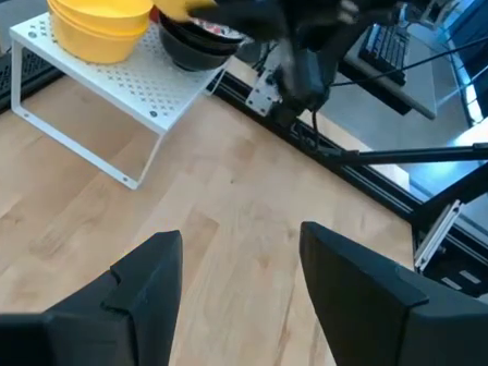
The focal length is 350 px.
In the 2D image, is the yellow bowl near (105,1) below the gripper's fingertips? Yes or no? no
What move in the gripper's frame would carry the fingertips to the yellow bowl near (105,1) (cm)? left: 13.9 cm, then up: 10.9 cm, then forward: 39.8 cm
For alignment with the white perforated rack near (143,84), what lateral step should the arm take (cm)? left: 8.9 cm
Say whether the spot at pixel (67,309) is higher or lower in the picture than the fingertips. lower
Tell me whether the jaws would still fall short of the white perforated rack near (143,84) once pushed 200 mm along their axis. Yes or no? yes
